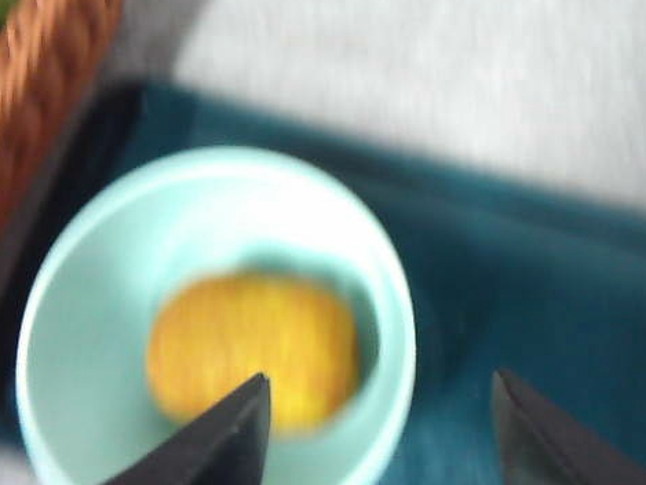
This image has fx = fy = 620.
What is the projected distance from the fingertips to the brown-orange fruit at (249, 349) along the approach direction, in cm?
about 6 cm
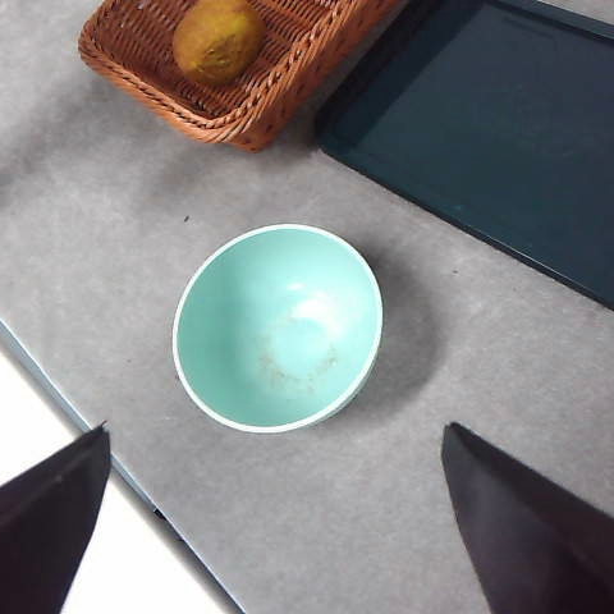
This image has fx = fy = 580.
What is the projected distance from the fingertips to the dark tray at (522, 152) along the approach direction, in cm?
about 26 cm
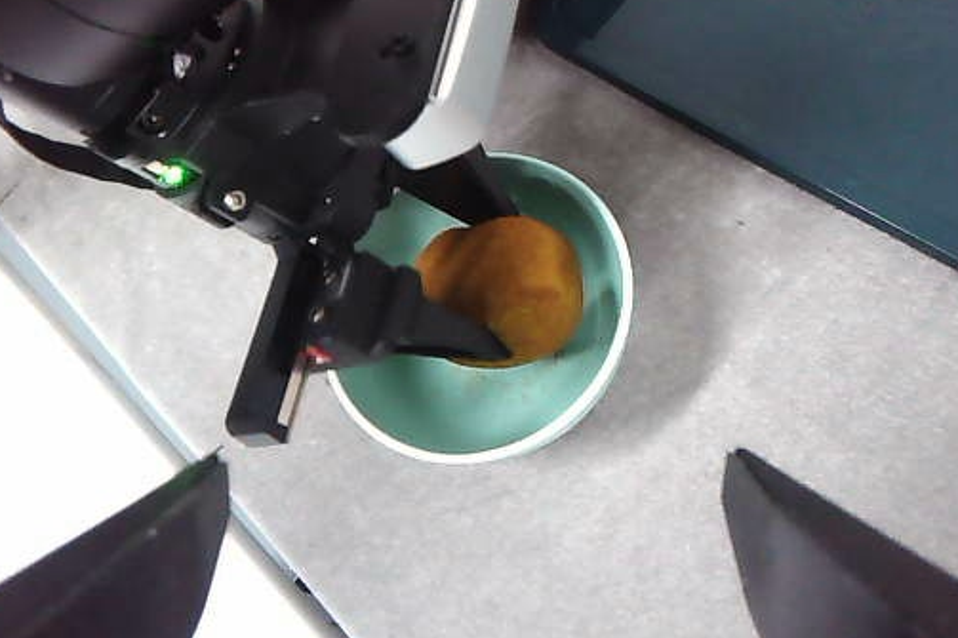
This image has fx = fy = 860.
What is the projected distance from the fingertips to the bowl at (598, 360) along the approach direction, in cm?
about 17 cm
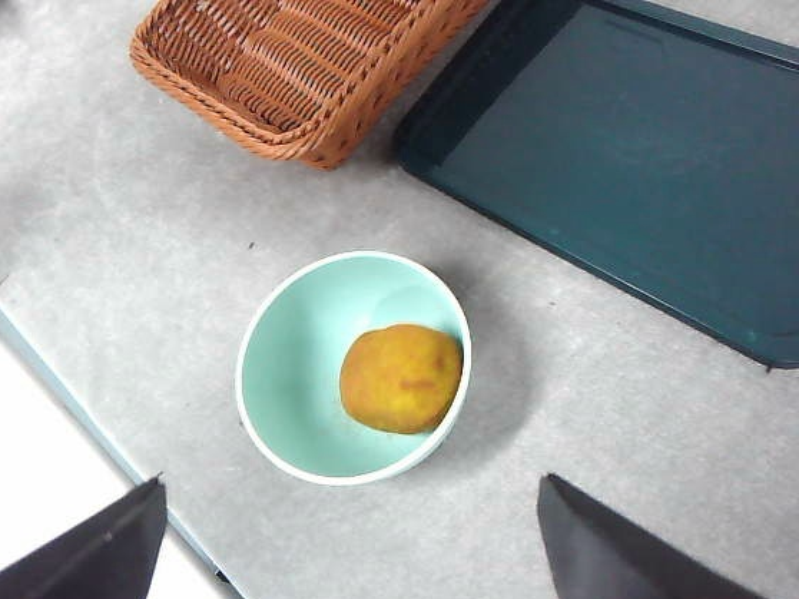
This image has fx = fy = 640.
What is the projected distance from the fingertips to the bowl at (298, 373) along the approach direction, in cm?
about 22 cm
